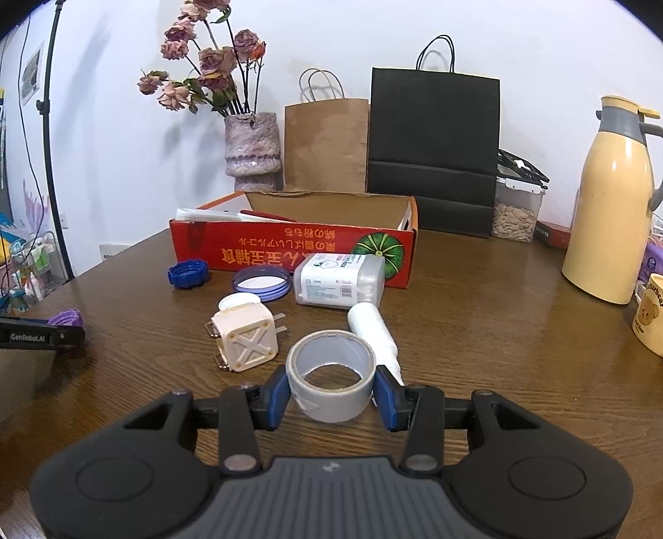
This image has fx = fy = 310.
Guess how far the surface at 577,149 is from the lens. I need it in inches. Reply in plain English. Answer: It's roughly 18.9 inches from the lens.
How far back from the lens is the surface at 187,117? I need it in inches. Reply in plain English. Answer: Roughly 28.3 inches from the viewpoint.
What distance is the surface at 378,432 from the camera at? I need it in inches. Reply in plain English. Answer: Roughly 7.1 inches.
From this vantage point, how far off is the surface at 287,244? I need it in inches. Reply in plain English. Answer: I'd say 14.0 inches.
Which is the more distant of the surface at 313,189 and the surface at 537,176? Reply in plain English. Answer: Farther: the surface at 313,189
